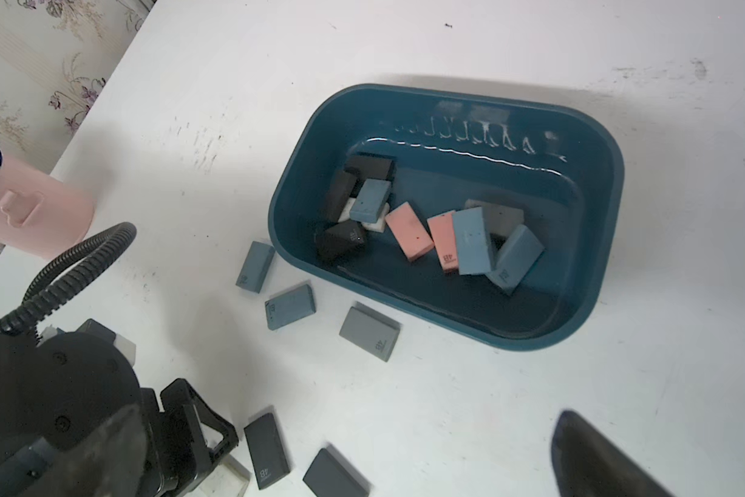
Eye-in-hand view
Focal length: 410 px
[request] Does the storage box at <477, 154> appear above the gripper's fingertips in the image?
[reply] Yes.
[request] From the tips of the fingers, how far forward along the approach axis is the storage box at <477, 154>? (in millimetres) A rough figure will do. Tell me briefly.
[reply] About 279mm along the axis.
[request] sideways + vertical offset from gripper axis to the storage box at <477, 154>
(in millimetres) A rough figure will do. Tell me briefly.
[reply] The gripper should go 119mm right and 38mm down.
